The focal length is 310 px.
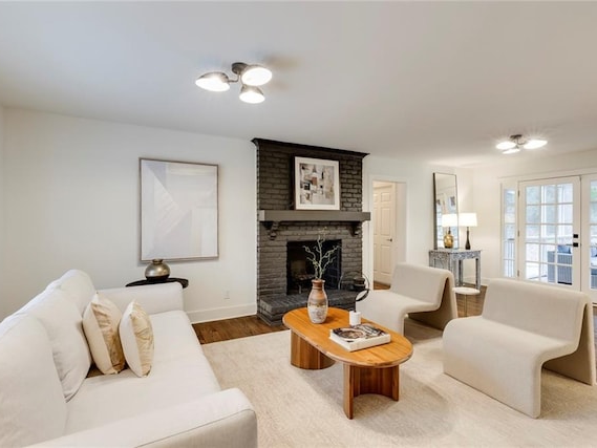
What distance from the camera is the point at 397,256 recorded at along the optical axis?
5618mm

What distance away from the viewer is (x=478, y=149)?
444 centimetres

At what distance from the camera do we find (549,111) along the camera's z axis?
2.89 m

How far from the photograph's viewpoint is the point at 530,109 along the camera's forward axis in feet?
9.31

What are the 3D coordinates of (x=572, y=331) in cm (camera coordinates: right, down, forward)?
(183, 71, 206)

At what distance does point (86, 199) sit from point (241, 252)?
1747mm

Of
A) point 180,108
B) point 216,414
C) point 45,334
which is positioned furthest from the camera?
point 180,108

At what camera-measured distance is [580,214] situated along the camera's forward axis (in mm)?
4502

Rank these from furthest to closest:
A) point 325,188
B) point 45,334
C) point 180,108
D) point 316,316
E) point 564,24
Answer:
point 325,188, point 180,108, point 316,316, point 564,24, point 45,334

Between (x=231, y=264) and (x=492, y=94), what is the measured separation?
127 inches

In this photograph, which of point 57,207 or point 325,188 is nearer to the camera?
point 57,207

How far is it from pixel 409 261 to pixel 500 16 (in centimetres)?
437

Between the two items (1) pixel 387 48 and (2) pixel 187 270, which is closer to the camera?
(1) pixel 387 48

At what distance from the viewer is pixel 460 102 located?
8.84ft

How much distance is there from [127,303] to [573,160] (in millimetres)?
6045

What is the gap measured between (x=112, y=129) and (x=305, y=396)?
3.20m

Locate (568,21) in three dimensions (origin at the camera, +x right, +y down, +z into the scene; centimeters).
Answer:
(139, -105, 159)

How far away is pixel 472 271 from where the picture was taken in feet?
19.6

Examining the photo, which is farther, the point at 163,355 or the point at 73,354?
the point at 163,355

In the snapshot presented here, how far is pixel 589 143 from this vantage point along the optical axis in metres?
4.03

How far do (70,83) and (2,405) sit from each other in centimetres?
236

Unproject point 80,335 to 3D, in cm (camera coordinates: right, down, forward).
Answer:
(-112, 57, 165)

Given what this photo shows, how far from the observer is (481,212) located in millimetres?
5858
